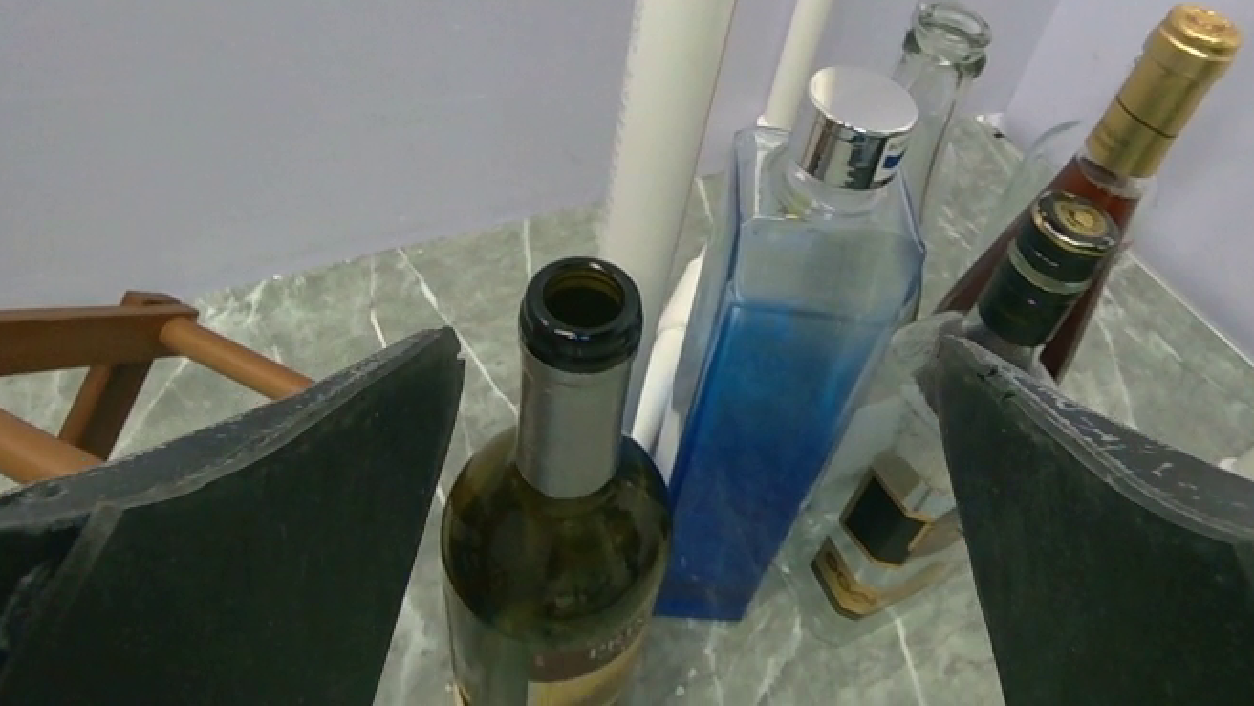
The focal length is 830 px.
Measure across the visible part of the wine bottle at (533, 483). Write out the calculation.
True span ~ 6.4 cm
Edges: (455, 483), (662, 483)
Apparent span = 662 - 455 = 207 px
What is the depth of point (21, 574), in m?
0.058
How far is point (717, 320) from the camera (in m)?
0.273
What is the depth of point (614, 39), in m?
0.556
